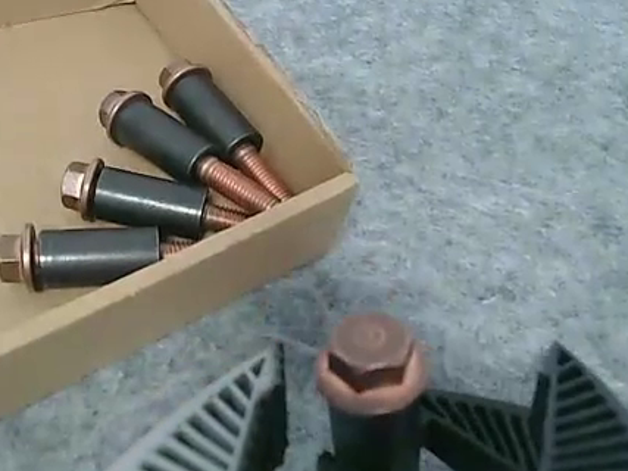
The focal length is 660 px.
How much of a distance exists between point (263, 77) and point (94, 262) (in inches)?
3.05

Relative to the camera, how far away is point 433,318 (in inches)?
7.98

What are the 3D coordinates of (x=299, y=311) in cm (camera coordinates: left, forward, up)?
(0.5, 20.2, -2.3)

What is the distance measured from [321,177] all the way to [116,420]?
91 mm

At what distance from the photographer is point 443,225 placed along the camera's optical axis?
21.9 centimetres

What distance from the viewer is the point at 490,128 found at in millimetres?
243

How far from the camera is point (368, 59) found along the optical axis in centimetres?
25.5

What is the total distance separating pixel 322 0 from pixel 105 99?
98 mm

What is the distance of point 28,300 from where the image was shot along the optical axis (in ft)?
0.639

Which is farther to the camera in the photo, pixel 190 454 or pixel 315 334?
pixel 315 334

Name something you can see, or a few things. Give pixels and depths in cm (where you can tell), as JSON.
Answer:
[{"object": "copper-coloured hex-head bolt", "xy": [369, 353], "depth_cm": 10.6}, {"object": "dark cylindrical sleeve", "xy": [377, 454]}]

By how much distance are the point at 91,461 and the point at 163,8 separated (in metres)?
0.160

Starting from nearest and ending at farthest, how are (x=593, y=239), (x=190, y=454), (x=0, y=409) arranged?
1. (x=190, y=454)
2. (x=0, y=409)
3. (x=593, y=239)

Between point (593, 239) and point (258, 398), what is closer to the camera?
point (258, 398)

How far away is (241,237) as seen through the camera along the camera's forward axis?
6.98 inches

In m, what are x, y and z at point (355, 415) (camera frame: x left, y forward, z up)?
(-0.007, 0.107, -0.030)

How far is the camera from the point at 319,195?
0.617 feet

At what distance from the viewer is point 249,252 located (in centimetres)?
18.5
